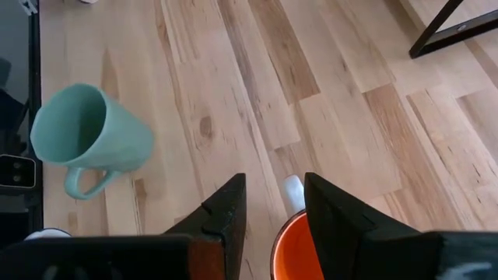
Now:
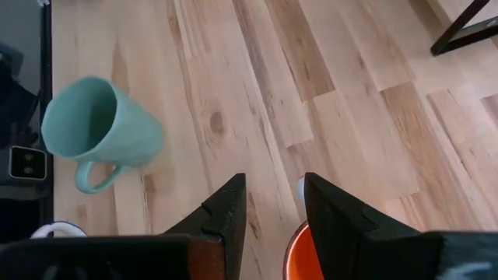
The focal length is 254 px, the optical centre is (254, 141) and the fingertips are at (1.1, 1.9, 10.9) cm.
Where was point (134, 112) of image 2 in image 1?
[123, 118]
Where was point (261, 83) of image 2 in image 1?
[249, 88]
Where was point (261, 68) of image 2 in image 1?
[248, 73]
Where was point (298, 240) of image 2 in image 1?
[285, 238]
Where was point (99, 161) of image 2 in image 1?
[89, 167]
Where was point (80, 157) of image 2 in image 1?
[70, 163]
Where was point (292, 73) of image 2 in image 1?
[279, 77]
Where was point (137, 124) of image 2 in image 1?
[127, 129]
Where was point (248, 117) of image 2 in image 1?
[237, 120]
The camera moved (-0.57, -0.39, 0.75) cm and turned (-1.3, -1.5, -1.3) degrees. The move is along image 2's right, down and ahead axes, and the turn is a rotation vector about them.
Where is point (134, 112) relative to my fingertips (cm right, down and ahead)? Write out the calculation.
In image 1: (123, 118)
Lens distortion: small
With the camera's turn undone = (123, 118) rotated by (1.3, 1.5, 1.3) degrees = (132, 110)
Parallax in x = 132 − 134 = -2 px, too small to triangulate
Depth by eye ≈ 27.0 cm
Right of the camera = (x − centre x) × depth / focal length = (134 − 254) × 27.0 / 254 = -12.8 cm
Down from the camera = (y − centre y) × depth / focal length = (112 − 141) × 27.0 / 254 = -3.1 cm
From the fingertips = (right, down, depth) − fingertips = (-12.8, -3.1, 27.0) − (1.1, 1.9, 10.9) = (-13.9, -5.0, 16.1) cm
Between the fingers? no
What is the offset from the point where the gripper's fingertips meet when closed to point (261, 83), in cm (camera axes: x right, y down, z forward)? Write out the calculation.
In image 1: (249, 88)
Lens distortion: small
With the camera's turn undone = (249, 88) rotated by (1.3, 1.5, 1.3) degrees = (257, 82)
Parallax in x = 257 − 261 = -4 px, too small to triangulate
Depth by eye ≈ 32.8 cm
Right of the camera = (x − centre x) × depth / focal length = (261 − 254) × 32.8 / 254 = 0.9 cm
Down from the camera = (y − centre y) × depth / focal length = (83 − 141) × 32.8 / 254 = -7.5 cm
From the fingertips = (right, down, depth) − fingertips = (0.9, -7.5, 32.8) − (1.1, 1.9, 10.9) = (-0.2, -9.4, 21.9) cm
Between the fingers? no
